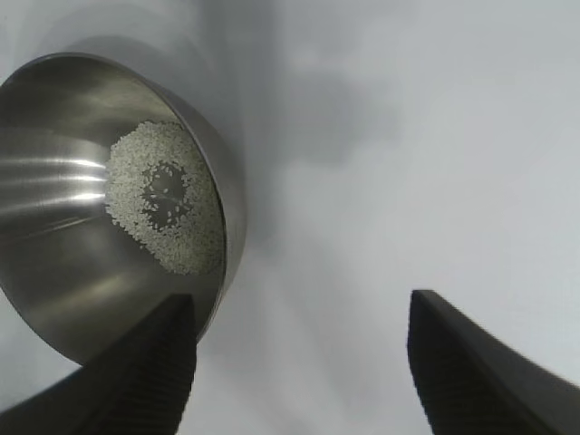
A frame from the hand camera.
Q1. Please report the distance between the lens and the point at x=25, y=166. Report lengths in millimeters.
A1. It's 355mm away.

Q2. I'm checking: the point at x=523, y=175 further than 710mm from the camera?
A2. no

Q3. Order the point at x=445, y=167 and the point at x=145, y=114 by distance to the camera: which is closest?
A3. The point at x=445, y=167 is nearer.

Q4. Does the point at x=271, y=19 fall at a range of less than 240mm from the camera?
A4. no

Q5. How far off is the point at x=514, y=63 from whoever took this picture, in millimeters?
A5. About 298mm.

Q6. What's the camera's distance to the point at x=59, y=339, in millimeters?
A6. Approximately 342mm.

